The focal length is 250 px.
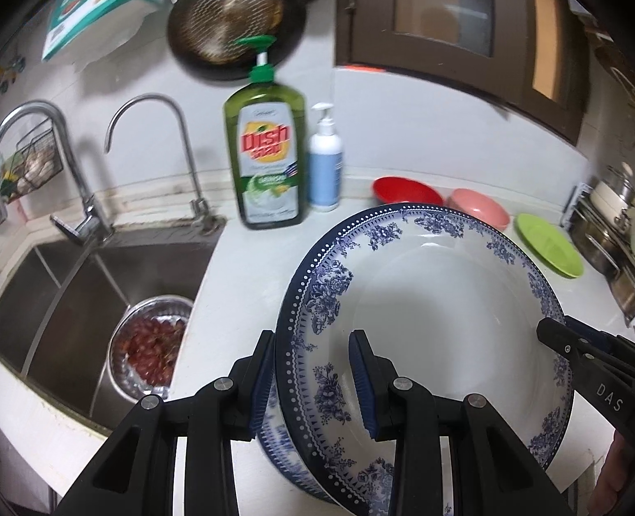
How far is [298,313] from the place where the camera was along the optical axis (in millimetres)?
122

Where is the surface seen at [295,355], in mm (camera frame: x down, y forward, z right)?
(44, 109, -10)

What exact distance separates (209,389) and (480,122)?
1.851 feet

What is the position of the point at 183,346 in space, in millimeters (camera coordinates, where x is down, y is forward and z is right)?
(97, 239, -149)

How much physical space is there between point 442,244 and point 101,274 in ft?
2.066

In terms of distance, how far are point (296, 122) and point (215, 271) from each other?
0.228 metres

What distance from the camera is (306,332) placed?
0.118 m

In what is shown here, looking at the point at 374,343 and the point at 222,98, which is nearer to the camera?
the point at 374,343

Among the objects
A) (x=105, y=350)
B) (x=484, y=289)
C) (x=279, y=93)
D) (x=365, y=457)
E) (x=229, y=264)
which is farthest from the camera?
(x=105, y=350)

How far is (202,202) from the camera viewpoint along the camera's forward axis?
385 mm

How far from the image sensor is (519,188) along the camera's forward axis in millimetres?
459

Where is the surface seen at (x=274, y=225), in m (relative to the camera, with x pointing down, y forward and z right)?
(-0.051, 0.392, -0.068)

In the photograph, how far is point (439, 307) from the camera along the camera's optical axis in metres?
0.147

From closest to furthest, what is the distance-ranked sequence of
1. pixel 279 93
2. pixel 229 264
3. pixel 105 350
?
pixel 279 93, pixel 229 264, pixel 105 350

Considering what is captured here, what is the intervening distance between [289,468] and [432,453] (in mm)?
161

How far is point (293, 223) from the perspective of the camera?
40.1 cm

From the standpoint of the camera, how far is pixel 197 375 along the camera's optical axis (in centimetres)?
21.5

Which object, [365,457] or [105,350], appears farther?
[105,350]

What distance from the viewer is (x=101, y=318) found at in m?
0.401

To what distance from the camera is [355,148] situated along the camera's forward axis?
16.86 inches

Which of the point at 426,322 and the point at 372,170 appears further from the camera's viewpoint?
the point at 372,170

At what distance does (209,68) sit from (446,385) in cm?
47.5

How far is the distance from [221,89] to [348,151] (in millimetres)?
255
